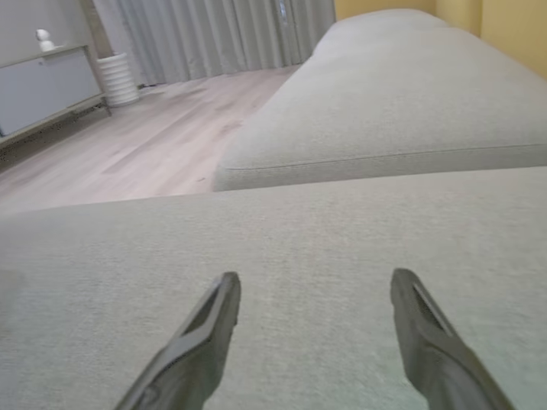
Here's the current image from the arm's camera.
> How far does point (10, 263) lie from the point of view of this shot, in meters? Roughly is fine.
Approximately 0.32 m.
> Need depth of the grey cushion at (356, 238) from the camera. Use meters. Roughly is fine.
It's roughly 0.24 m from the lens.
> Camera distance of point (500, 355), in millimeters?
Point (500, 355) sits about 142 mm away.
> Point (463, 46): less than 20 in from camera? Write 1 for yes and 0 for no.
0
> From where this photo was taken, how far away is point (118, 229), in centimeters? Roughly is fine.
Estimated at 33 cm.
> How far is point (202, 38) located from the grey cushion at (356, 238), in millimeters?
My estimate is 3839 mm.
